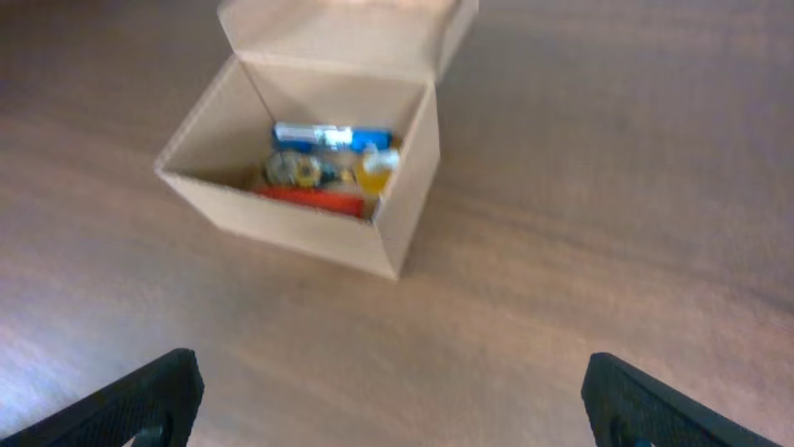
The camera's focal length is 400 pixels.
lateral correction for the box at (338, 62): 5.0 centimetres left
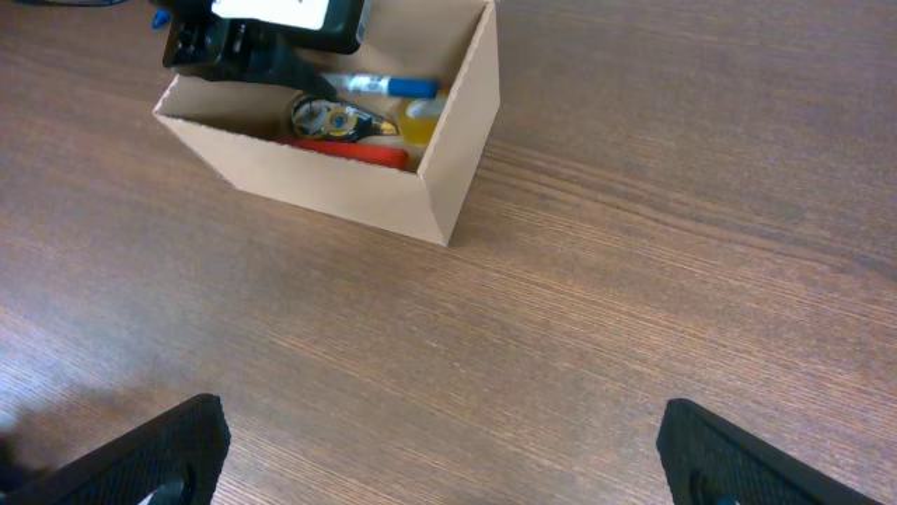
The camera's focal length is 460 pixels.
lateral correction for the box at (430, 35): 1.2 centimetres left
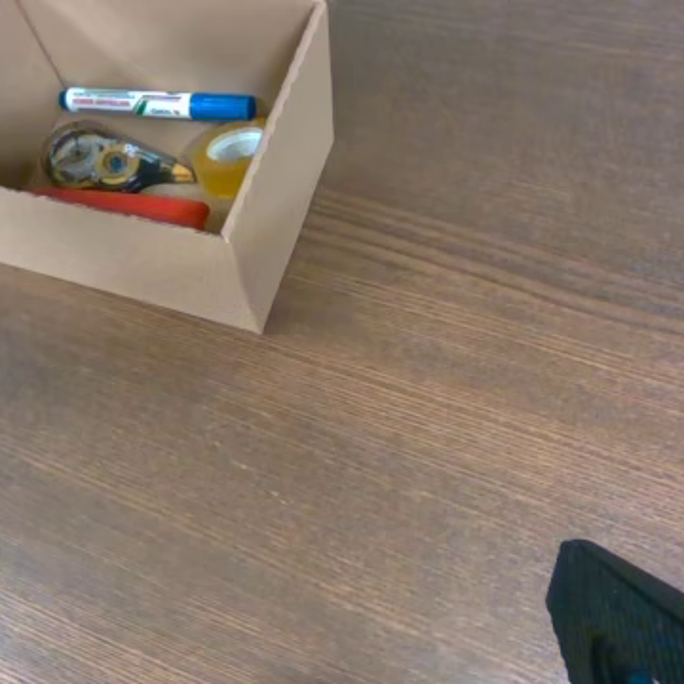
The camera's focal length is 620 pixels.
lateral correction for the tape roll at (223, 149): 2.3 centimetres left
